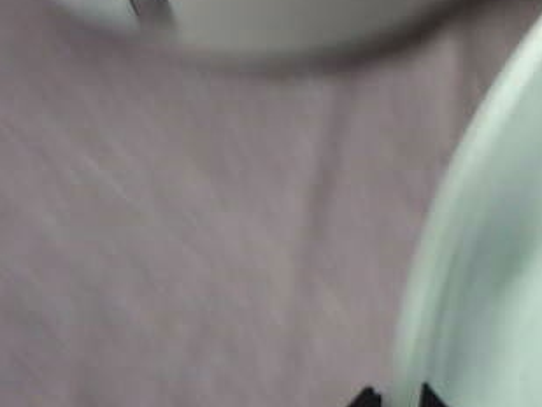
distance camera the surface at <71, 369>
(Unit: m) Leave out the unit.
0.35

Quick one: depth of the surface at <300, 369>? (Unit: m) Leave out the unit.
0.34

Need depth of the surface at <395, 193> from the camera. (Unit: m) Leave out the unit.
0.36

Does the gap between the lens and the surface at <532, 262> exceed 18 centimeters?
no

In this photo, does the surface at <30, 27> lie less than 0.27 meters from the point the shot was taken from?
no

